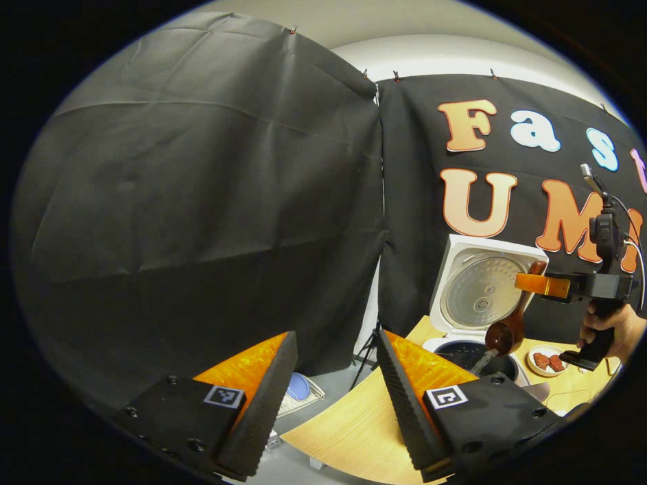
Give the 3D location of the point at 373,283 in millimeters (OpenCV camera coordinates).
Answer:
(280, 263, 1187)

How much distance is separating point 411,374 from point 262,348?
8.8cm

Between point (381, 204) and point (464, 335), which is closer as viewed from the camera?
point (464, 335)

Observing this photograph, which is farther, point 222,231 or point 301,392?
point 301,392

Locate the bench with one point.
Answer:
(353, 435)

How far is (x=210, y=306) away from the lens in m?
0.45

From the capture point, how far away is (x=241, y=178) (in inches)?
18.44

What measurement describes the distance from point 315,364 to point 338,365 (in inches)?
9.59

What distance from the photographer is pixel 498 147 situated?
625 mm

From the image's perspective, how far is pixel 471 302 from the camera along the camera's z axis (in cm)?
37.9

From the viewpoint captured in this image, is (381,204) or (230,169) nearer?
(230,169)

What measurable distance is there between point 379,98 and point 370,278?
1232 millimetres

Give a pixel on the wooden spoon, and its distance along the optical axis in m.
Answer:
(509,324), 0.209 m

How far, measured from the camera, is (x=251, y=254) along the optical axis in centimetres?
51.8

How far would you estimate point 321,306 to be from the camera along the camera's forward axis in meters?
0.84

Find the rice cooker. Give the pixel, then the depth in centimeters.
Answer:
(479, 309), 37.4 centimeters

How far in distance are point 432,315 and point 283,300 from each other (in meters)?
0.44

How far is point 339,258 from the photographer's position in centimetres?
87.6

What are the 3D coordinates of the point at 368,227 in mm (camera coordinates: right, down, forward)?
(209, -80, 997)

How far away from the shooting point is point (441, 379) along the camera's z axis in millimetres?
74
